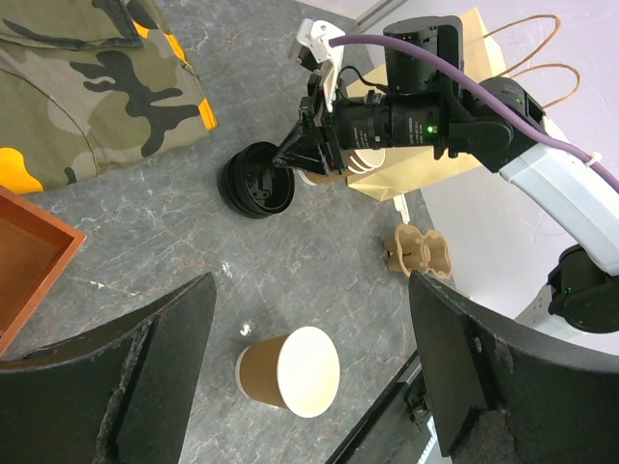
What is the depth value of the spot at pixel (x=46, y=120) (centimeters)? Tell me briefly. That's 32 centimeters.
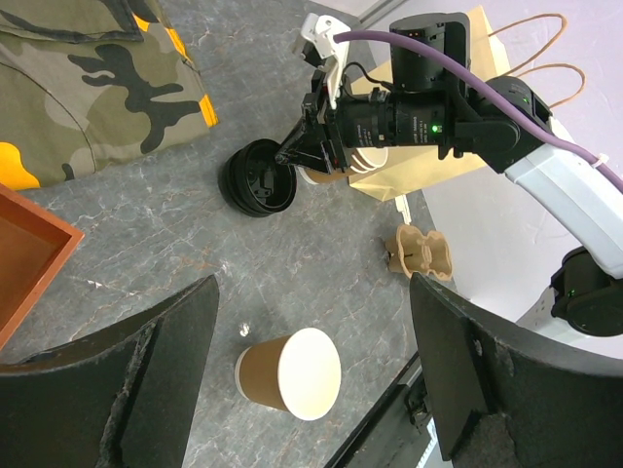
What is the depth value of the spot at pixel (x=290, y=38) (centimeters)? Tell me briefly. That's 66 centimeters.
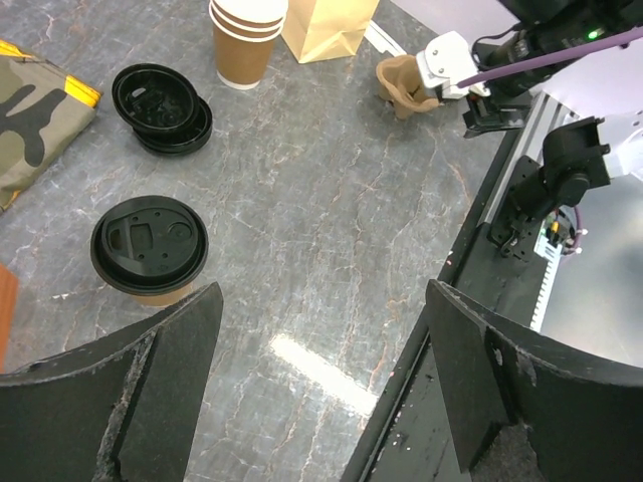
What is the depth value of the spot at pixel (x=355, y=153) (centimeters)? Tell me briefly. That's 55 centimeters.
